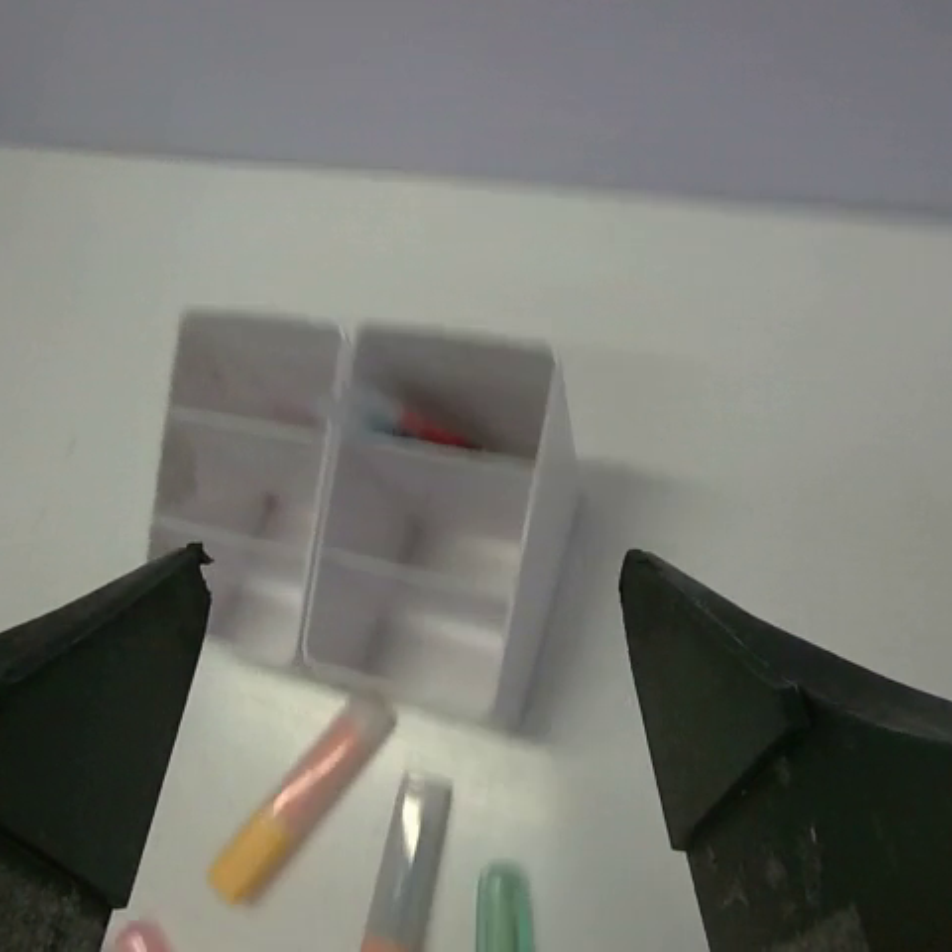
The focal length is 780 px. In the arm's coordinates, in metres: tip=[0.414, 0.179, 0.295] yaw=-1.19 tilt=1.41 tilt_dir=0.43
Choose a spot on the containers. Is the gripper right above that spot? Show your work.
Containers: pixel (447, 665)
Where the gripper would land: (576, 787)
Offset right in the image: about -0.056 m
Offset up in the image: about 0.054 m
Image right, in the arm's axes = (cos(yaw), sin(yaw)) = (cos(-1.19), sin(-1.19)) = (0.372, -0.928)
Image up, in the arm's axes = (-sin(yaw), cos(yaw)) = (0.928, 0.372)
Move = offset right * image right + offset up * image up = -0.056 * (0.372, -0.928) + 0.054 * (0.928, 0.372) = (0.029, 0.072) m
Goal = tip + move = (0.414, 0.179) + (0.029, 0.072) = (0.443, 0.251) m
Distance to move = sqrt(0.029^2 + 0.072^2) = 0.078 m
Lined up (within 0.02 m)? 0.078 >= 0.02, so no
